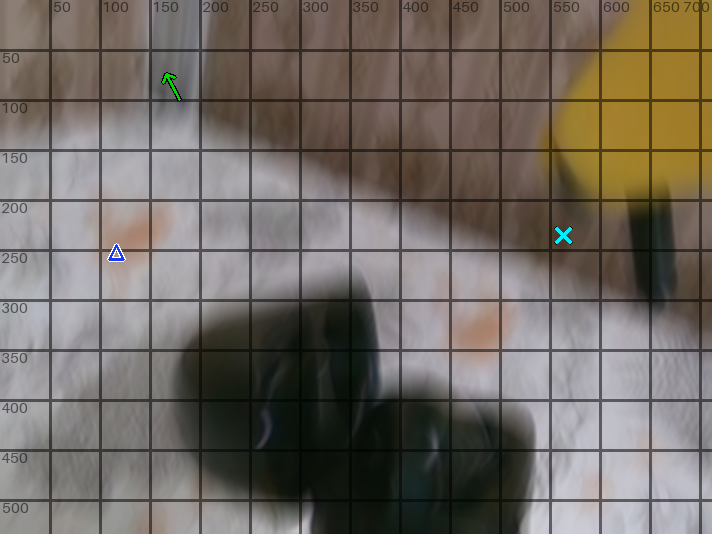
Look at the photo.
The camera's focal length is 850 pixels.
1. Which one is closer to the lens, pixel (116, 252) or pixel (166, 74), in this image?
pixel (116, 252)
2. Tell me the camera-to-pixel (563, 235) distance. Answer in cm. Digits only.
71
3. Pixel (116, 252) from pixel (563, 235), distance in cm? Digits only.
36
